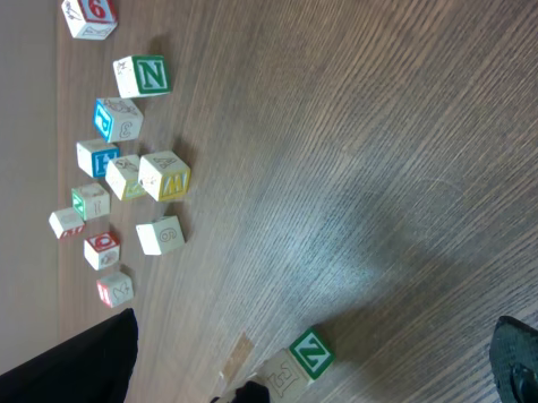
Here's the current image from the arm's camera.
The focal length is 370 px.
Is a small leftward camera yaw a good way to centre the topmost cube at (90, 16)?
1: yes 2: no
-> 1
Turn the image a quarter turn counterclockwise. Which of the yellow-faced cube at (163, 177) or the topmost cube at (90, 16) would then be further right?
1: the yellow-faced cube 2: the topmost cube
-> 1
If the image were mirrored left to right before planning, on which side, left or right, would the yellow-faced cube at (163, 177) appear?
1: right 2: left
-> 1
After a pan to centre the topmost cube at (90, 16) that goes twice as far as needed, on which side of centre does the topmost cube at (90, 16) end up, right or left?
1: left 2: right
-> 2
